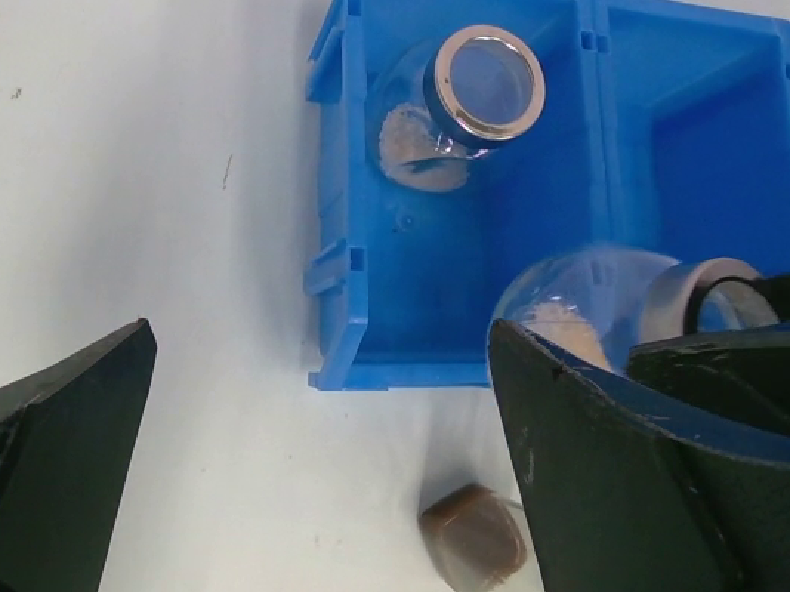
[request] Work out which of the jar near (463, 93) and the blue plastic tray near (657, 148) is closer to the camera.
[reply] The jar, by the look of it.
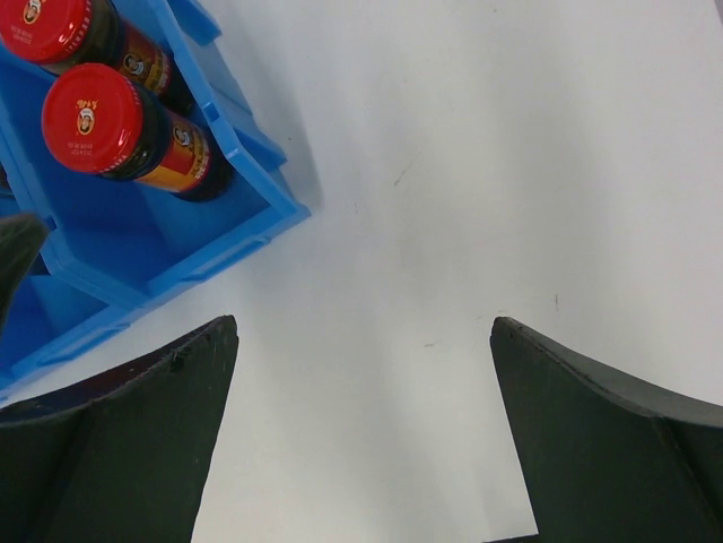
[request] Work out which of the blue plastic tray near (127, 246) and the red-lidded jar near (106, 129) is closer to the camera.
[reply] The red-lidded jar, by the look of it.
